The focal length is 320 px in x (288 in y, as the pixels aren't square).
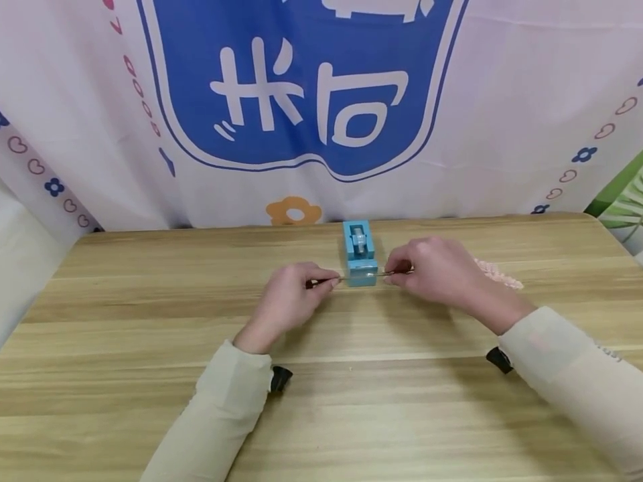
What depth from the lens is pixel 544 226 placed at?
1.993 feet

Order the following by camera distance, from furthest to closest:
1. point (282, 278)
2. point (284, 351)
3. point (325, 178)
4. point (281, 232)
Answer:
point (281, 232), point (325, 178), point (284, 351), point (282, 278)

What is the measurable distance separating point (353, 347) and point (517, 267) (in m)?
0.329

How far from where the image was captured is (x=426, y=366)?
431 millimetres

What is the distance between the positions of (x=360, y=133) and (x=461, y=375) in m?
0.389

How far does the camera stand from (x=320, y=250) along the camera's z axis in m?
0.578

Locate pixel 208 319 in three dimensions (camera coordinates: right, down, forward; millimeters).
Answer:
(-171, 133, 489)

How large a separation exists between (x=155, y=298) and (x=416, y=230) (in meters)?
0.474

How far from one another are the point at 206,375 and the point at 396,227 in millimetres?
431

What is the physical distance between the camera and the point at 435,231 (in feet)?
2.021

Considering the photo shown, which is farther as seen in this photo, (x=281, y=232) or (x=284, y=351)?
(x=281, y=232)

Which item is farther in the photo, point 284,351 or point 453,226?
point 453,226

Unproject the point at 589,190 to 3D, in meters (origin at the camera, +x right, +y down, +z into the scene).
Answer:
(0.492, -0.102, 0.590)

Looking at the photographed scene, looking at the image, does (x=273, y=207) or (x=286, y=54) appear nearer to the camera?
(x=286, y=54)

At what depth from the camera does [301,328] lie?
47.3 centimetres

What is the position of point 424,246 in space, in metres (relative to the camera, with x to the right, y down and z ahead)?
(0.123, 0.008, 0.385)

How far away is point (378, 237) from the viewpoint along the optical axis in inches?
23.88

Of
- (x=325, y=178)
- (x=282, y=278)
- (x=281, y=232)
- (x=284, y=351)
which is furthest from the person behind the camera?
(x=281, y=232)

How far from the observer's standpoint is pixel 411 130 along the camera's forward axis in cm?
48.9

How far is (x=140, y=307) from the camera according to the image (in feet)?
1.649

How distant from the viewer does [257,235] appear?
611 mm

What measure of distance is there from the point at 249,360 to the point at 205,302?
0.212 metres

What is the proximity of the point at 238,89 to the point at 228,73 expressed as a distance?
0.021m
